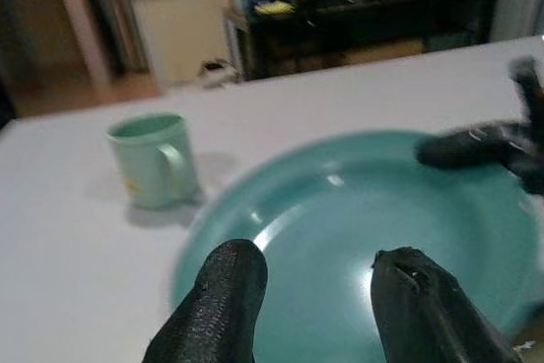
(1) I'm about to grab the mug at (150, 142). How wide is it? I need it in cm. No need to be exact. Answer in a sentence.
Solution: The mug at (150, 142) is roughly 7 cm across.
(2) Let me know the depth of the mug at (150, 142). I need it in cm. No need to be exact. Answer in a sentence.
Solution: The range from the camera to the mug at (150, 142) is 39 cm.
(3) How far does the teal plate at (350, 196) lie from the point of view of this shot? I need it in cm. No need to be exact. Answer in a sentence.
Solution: The camera is separated from the teal plate at (350, 196) by 31 cm.
